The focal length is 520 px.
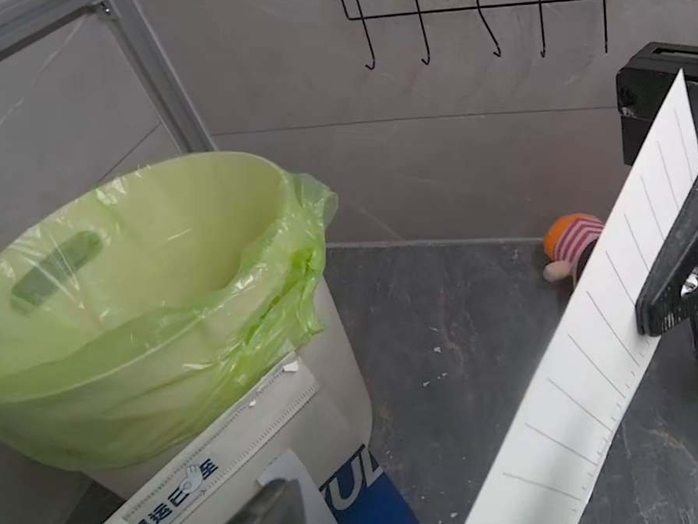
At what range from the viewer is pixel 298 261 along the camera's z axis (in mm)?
456

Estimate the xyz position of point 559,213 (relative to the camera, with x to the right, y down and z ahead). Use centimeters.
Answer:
(33.0, -7.0, 77.8)

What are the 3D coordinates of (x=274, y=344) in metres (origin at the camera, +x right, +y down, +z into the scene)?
(-0.050, 0.057, 0.443)

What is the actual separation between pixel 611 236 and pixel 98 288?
21.86 inches

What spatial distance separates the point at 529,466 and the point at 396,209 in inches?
30.65

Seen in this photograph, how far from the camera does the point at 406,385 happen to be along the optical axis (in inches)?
26.68

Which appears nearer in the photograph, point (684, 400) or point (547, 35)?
point (684, 400)

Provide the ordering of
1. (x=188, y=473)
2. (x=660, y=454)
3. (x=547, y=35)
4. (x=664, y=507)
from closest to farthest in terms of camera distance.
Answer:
(x=188, y=473) < (x=664, y=507) < (x=660, y=454) < (x=547, y=35)

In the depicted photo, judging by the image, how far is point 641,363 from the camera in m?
0.145

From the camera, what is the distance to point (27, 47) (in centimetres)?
71.4

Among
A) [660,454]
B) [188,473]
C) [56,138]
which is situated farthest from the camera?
[56,138]

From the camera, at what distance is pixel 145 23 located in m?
0.816

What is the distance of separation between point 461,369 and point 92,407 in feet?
1.292

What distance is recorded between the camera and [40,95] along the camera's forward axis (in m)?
0.728

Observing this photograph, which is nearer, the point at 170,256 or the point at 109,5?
the point at 170,256

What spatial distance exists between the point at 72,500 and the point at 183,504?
1.449 ft

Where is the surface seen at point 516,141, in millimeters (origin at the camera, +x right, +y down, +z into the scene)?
(241, -164, 722)

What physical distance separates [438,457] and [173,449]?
273mm

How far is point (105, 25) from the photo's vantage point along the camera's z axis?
796 mm

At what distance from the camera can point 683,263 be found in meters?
0.133

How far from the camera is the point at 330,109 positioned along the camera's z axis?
80.2 centimetres

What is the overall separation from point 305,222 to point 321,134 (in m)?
0.399
